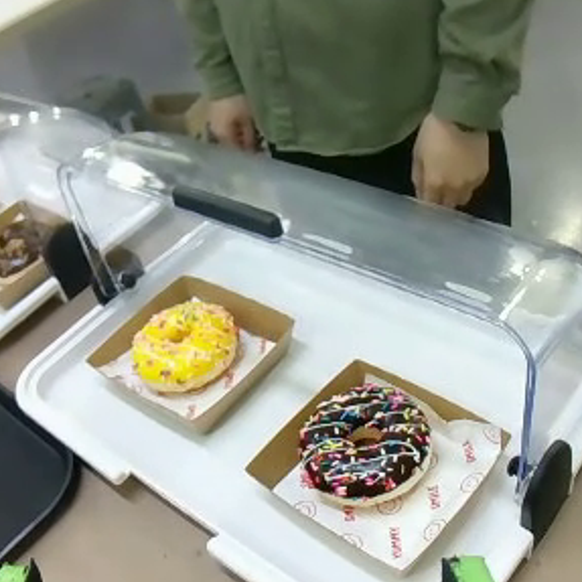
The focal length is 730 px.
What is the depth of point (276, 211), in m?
0.46
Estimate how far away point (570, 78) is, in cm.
265.1
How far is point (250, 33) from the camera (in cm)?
79.1
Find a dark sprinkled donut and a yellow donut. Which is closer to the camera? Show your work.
Dark sprinkled donut: at (366, 441), depth ≈ 50.3 cm
Yellow donut: at (187, 345), depth ≈ 61.1 cm
Comparison: 50.3 < 61.1
Answer: dark sprinkled donut
